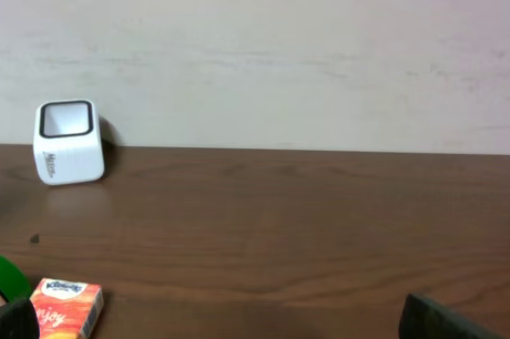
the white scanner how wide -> 3.3 inches
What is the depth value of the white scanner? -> 19.0 inches
